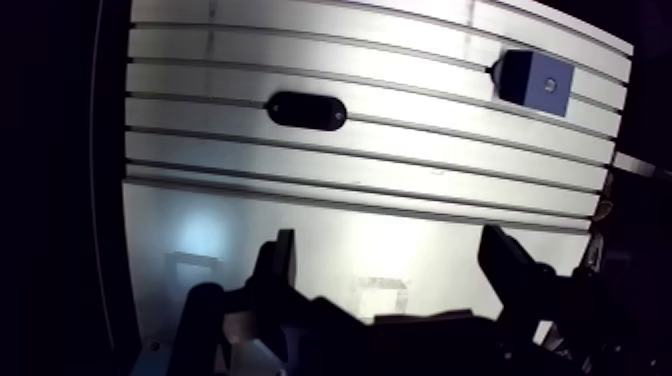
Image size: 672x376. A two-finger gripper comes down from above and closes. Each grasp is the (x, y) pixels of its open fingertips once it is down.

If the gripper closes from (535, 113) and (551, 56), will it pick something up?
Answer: Yes

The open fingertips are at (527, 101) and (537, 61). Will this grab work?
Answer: No

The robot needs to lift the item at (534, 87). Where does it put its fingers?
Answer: [[526, 112], [538, 49]]

